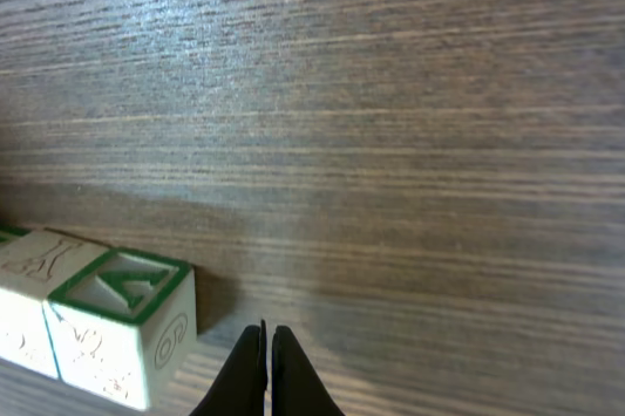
**I'm curious how wide the oval-marked cube at (122, 309) is.**
Around 0.043 m

**please estimate depth for the oval-marked cube at (122, 309)**
Around 0.096 m

